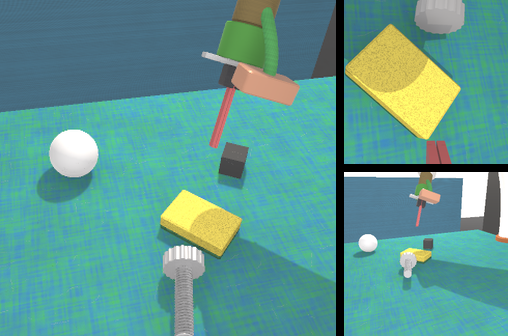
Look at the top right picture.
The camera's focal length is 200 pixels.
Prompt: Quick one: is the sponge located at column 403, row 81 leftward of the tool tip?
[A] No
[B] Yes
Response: [B] Yes

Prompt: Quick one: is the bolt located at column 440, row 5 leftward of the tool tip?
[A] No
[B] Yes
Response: [A] No

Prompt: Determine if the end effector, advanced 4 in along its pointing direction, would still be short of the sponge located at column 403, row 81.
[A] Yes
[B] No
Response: [B] No

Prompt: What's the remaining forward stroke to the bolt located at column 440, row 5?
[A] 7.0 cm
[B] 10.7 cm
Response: [B] 10.7 cm

